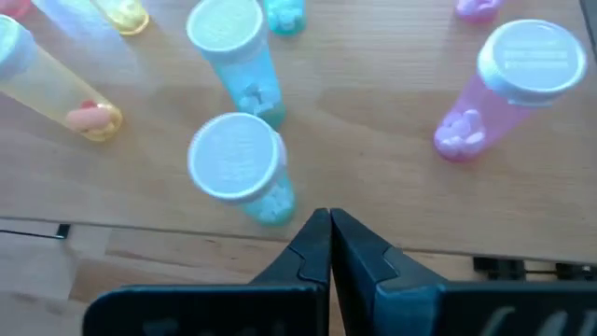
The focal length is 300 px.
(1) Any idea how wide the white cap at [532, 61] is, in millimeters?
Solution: Around 27 mm, I'd say.
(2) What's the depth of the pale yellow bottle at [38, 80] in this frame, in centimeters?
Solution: Close to 12.0 cm.
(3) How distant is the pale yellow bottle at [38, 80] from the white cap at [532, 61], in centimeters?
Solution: roughly 17.7 cm
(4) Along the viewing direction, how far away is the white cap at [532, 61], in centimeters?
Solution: Maybe 8.8 cm.
